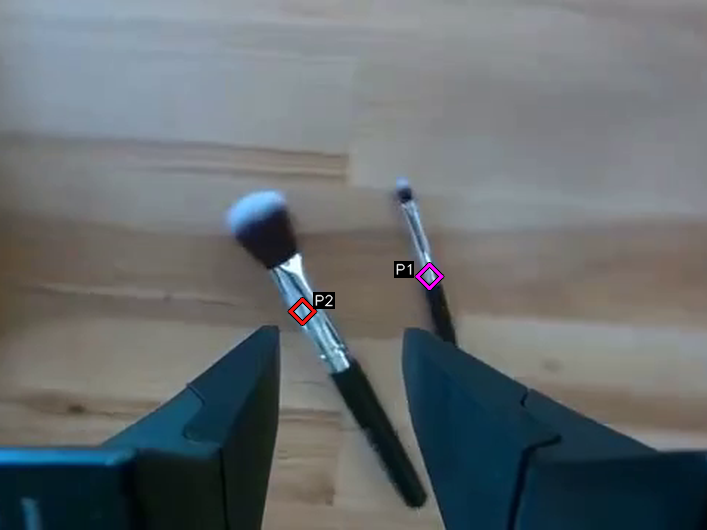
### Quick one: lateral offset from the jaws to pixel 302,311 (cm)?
left: 1.1 centimeters

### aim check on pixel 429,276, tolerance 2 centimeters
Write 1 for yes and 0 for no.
0

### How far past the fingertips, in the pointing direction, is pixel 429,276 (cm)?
approx. 6.7 centimeters

